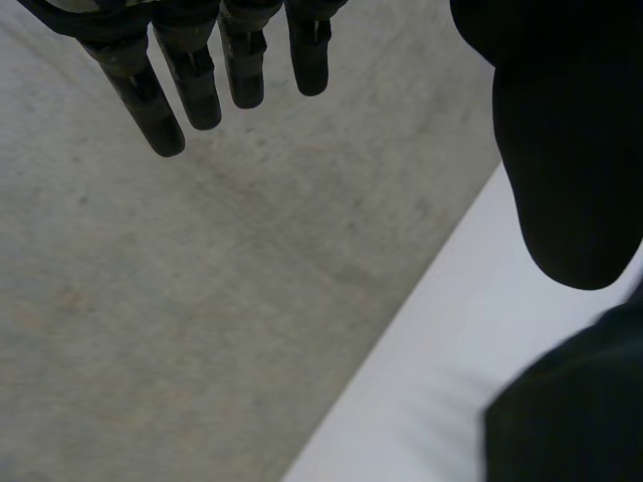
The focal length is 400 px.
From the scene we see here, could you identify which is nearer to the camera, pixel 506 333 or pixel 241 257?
pixel 506 333

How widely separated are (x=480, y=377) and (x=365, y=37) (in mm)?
605

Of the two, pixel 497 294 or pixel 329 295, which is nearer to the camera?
pixel 497 294

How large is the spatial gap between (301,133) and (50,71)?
1.259ft

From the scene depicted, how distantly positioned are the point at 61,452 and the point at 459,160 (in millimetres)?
773

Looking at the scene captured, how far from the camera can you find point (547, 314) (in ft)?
1.165

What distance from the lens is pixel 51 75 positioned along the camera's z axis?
579 mm

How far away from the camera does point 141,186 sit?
592 mm

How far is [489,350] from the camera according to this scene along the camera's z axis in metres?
0.389

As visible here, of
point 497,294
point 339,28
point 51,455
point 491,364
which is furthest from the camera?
point 339,28

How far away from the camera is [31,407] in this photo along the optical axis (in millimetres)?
529

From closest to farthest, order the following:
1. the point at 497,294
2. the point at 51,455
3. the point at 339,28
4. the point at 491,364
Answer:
the point at 491,364, the point at 497,294, the point at 51,455, the point at 339,28

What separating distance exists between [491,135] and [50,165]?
0.745m

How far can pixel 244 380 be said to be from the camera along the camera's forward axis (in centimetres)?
59.6

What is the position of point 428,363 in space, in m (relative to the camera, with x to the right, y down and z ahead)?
(0.126, 0.142, 0.469)

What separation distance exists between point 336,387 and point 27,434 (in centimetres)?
43.0

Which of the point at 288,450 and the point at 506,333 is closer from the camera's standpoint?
the point at 506,333

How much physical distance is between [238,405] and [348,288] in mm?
246

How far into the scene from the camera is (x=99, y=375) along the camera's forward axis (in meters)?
0.552

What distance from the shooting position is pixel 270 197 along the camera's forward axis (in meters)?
0.636

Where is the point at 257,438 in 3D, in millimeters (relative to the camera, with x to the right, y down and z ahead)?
(-98, 293, 591)

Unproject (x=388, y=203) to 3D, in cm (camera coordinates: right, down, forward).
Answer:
(11.4, -7.1, 68.2)

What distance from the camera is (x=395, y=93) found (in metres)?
0.708
